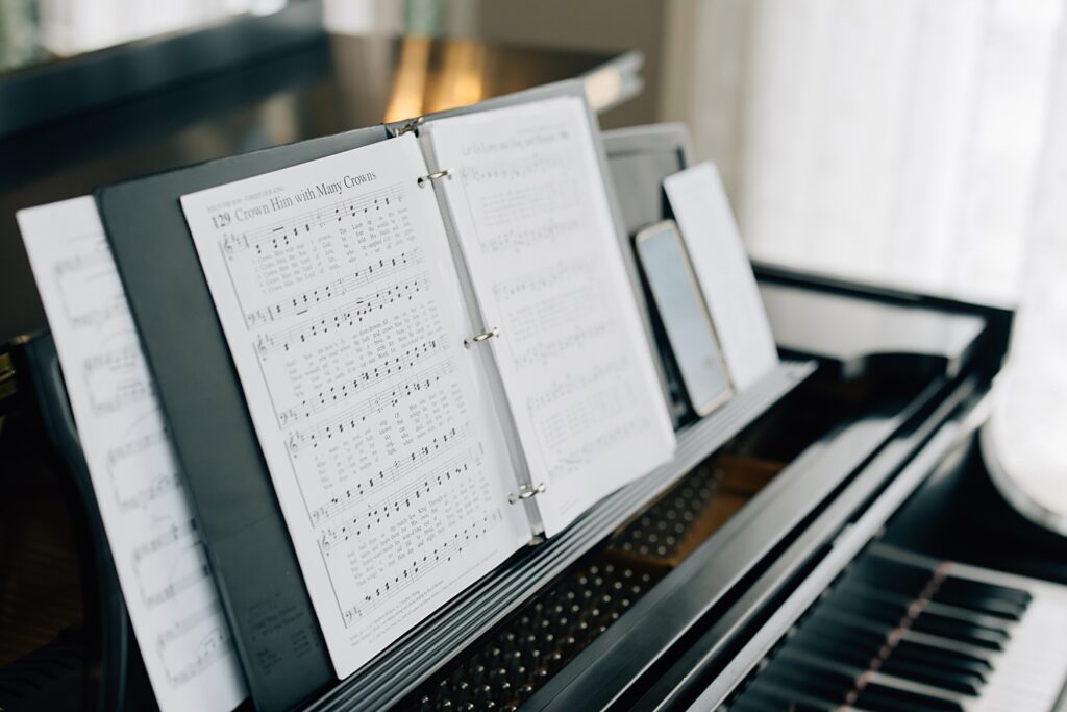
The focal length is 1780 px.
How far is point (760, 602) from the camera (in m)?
1.021
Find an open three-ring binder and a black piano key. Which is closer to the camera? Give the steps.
Open three-ring binder: at (433, 353), depth ≈ 96.0 cm
Black piano key: at (933, 674), depth ≈ 125.0 cm
Depths: 96.0 < 125.0
Closer: open three-ring binder
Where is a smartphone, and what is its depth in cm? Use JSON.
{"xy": [683, 316], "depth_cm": 119.3}
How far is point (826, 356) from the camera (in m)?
1.336
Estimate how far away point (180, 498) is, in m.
0.863
